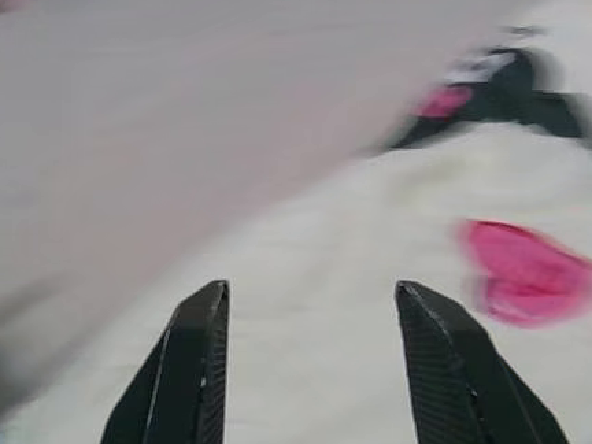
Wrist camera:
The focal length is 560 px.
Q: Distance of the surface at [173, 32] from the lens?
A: About 82.9 cm
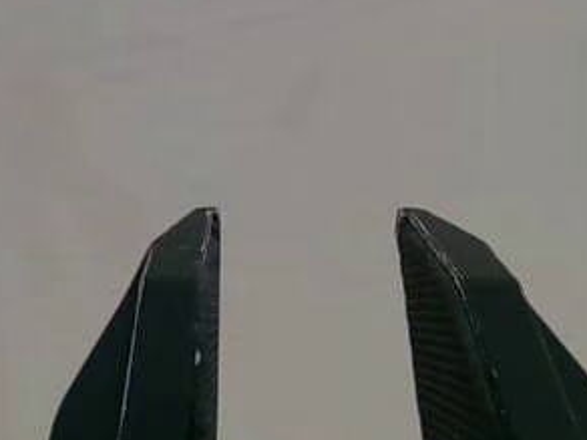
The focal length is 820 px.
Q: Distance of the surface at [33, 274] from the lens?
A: About 48.0 cm
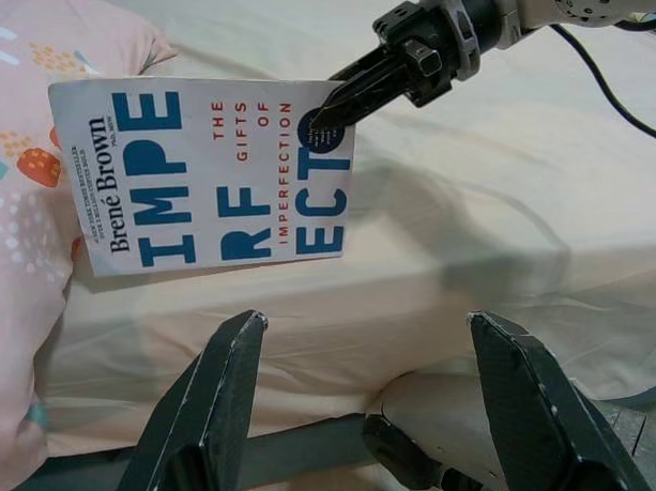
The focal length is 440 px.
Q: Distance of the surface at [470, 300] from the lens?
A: About 37.9 cm
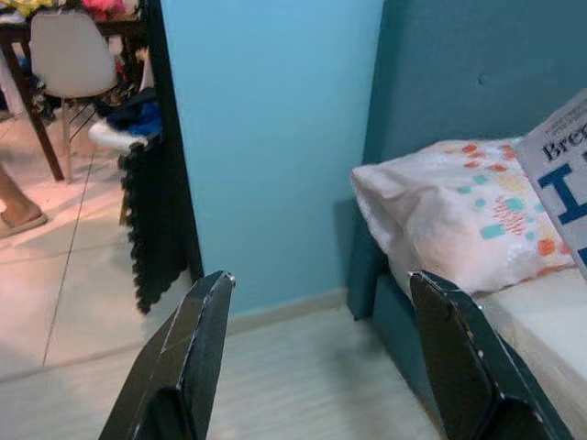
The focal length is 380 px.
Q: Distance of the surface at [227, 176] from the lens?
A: About 81.5 cm
